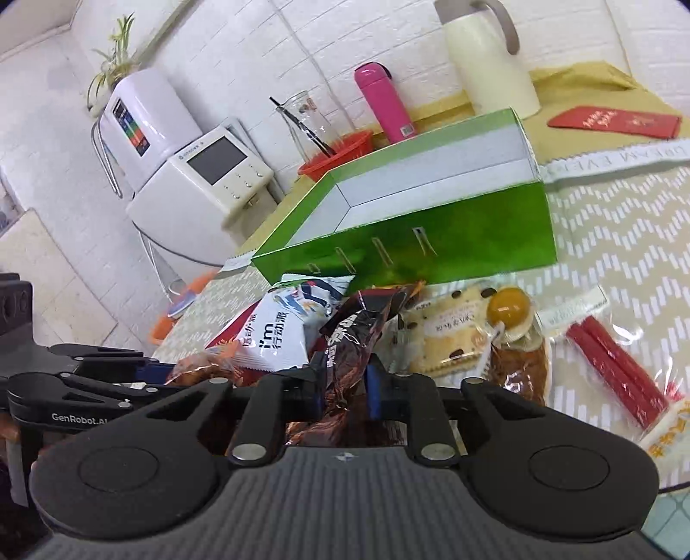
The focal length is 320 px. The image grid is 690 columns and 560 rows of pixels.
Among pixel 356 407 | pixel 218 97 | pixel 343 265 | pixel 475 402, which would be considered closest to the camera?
pixel 475 402

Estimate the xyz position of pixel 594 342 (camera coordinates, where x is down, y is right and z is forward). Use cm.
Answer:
(3.3, 13.3, 13.2)

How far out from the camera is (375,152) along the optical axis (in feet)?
1.34

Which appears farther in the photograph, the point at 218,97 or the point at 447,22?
the point at 218,97

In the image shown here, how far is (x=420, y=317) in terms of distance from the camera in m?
0.22

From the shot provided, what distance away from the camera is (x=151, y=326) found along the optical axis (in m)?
0.98

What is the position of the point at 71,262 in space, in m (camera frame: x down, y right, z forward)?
(-0.057, -0.901, 0.767)

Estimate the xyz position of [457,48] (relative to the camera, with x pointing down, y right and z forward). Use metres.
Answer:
(-0.401, 0.191, 0.423)

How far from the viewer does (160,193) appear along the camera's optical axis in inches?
29.46

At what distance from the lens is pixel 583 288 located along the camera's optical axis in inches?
6.64

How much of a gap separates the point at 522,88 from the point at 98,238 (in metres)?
1.25

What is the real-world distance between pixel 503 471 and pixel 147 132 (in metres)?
0.91

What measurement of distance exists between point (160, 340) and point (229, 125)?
623mm

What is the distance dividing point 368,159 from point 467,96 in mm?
332

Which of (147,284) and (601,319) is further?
(147,284)

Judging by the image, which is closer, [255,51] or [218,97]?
[255,51]

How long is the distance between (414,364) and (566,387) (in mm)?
94

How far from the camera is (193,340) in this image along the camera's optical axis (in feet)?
1.40

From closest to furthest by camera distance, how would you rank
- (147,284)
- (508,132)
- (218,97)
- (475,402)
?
(475,402) → (508,132) → (218,97) → (147,284)

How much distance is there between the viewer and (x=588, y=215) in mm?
209

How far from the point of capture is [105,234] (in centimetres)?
87.8

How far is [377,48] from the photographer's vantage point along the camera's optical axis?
0.55 metres

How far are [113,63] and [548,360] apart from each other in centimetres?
112.3
